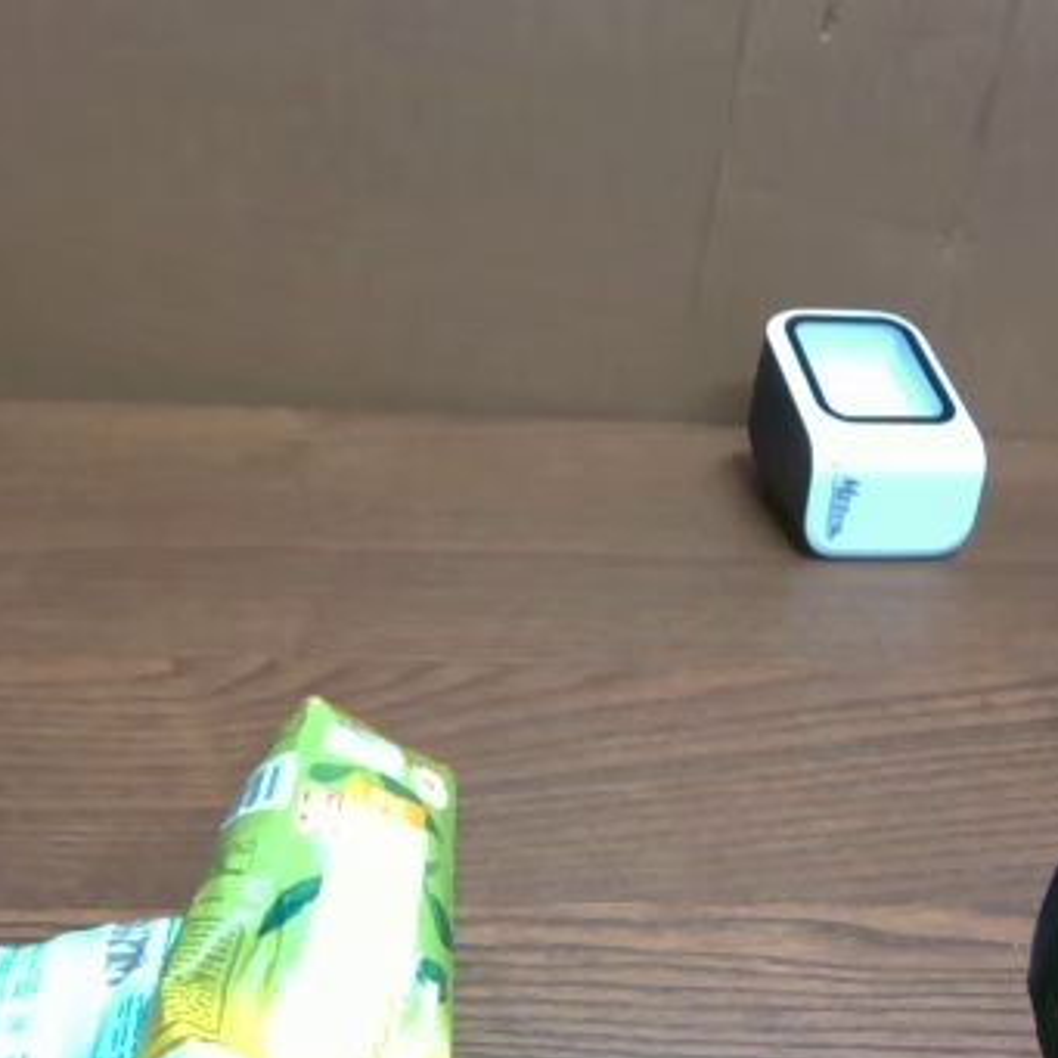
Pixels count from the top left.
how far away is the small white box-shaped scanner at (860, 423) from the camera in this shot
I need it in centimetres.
48.3
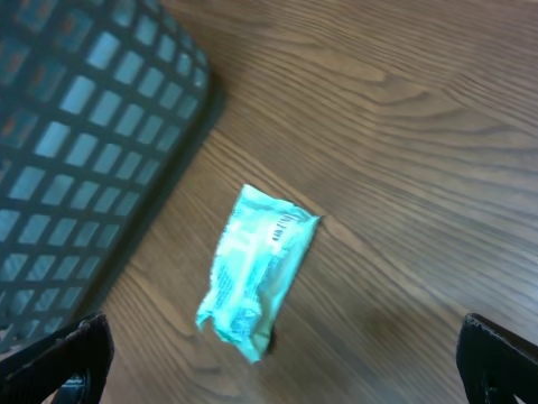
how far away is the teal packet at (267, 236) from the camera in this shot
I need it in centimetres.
28.8
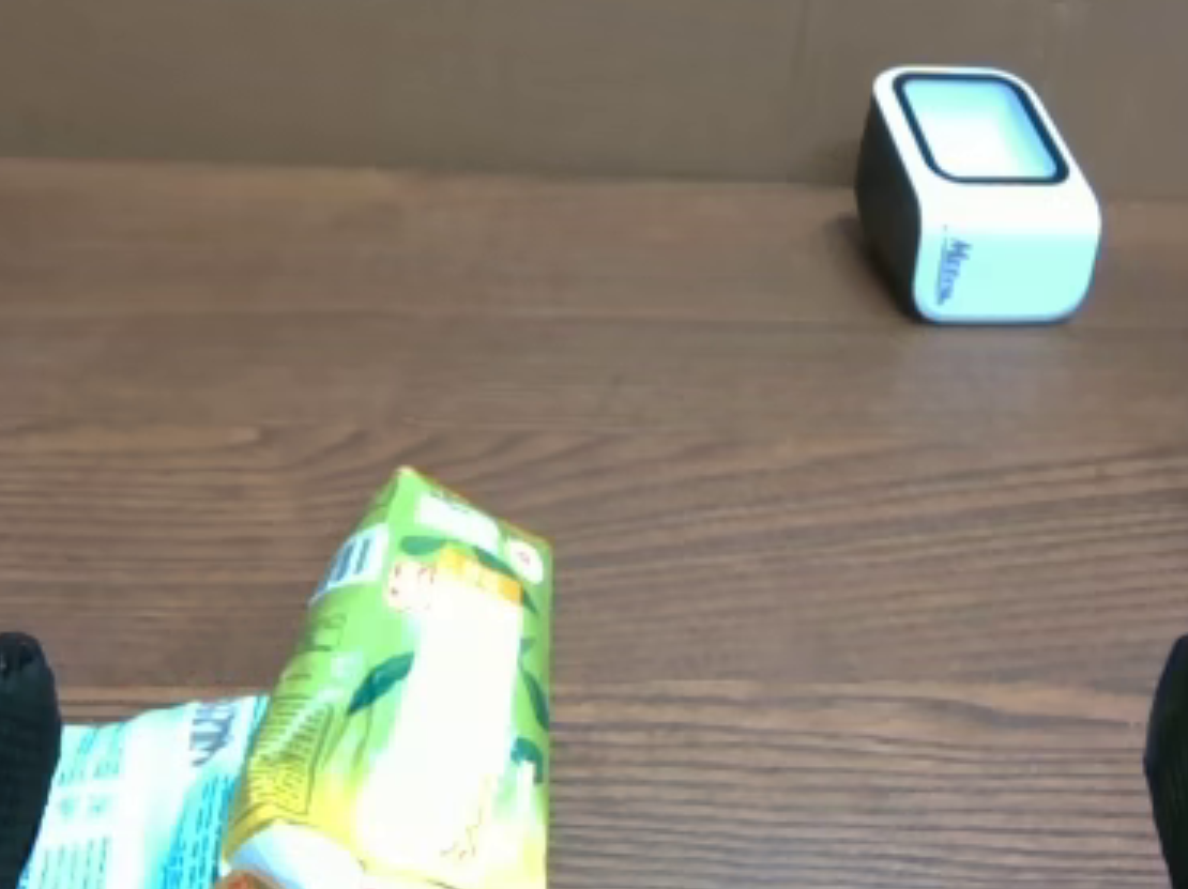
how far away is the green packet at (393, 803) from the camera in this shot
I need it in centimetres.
22.2
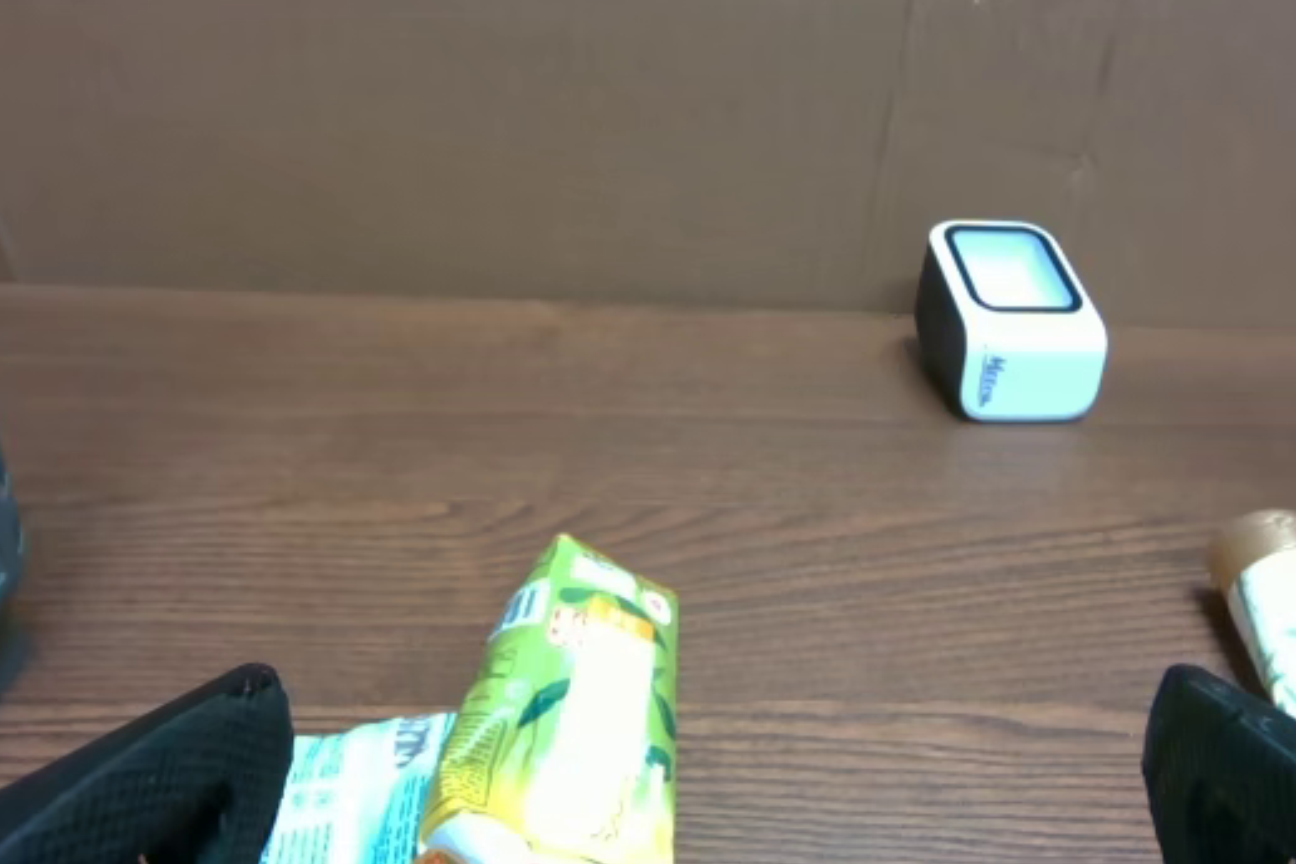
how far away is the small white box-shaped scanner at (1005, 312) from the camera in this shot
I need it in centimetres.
48.3
